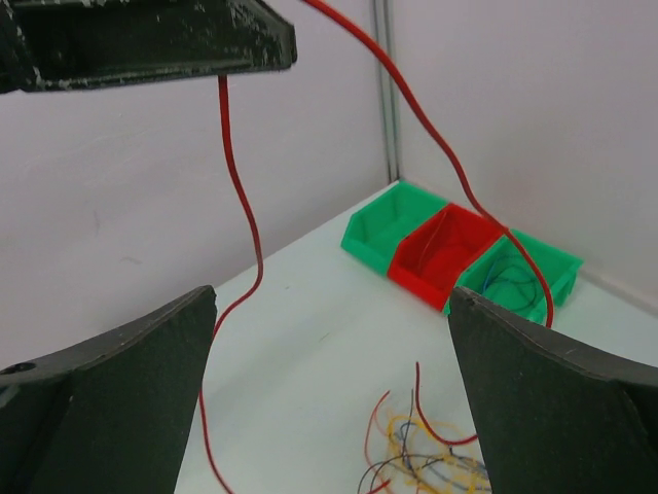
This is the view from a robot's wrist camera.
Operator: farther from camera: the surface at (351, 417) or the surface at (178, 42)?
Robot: The surface at (351, 417).
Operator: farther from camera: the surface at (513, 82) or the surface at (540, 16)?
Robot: The surface at (513, 82).
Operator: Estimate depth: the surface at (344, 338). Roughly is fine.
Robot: About 0.65 m.
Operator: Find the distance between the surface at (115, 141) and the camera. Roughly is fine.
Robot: About 0.60 m.
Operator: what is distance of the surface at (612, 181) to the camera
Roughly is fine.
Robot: About 0.57 m.
